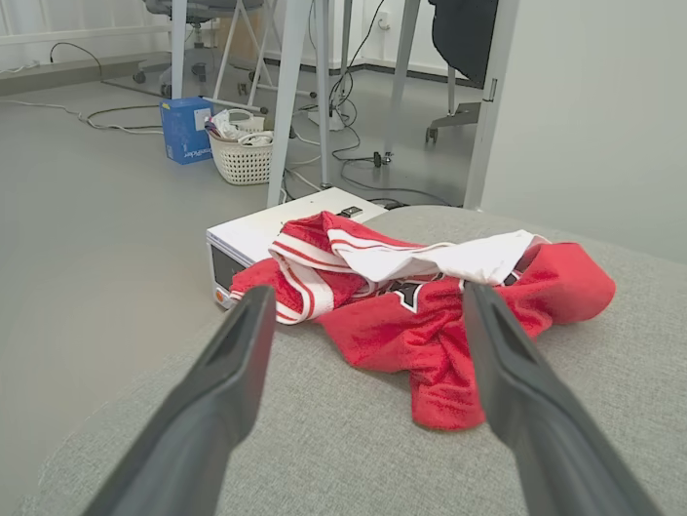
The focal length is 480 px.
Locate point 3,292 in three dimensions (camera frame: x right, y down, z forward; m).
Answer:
(-0.726, 0.073, 1.007)

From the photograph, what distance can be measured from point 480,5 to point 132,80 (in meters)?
2.080

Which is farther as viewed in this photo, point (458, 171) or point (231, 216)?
point (458, 171)

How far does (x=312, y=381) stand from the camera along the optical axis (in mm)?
303

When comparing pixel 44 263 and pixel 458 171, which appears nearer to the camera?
pixel 44 263

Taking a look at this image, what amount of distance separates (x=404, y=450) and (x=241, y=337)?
0.656ft

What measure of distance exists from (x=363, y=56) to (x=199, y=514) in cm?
315.5

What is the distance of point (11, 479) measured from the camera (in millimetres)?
645

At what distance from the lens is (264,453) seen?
10.23 inches

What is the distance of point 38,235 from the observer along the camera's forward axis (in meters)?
1.220

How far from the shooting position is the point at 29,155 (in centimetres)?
171.5

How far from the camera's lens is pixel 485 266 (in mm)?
281

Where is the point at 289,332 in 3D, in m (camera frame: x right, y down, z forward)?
(-0.039, 0.054, 0.348)

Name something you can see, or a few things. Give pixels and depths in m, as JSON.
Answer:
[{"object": "garment", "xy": [428, 312], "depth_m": 0.287}]

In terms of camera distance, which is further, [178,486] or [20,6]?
[20,6]

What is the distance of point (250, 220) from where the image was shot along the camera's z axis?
925 mm

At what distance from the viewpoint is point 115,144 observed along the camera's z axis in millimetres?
1836

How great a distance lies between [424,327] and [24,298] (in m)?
1.005
